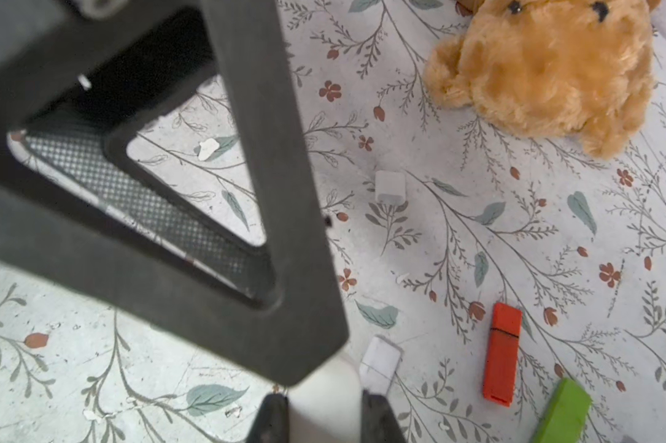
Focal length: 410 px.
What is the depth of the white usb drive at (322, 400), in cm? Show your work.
Physical span ≈ 1.6 cm
Edge pixels: (289, 402), (360, 398)
Span in pixels = √((360 − 289)² + (402 − 398)²) = 71 px
Distance = focal length × physical span ÷ span in pixels = 410 × 1.6 ÷ 71 = 9.2 cm
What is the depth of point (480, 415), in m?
0.25
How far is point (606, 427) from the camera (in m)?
0.26
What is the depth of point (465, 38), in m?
0.29
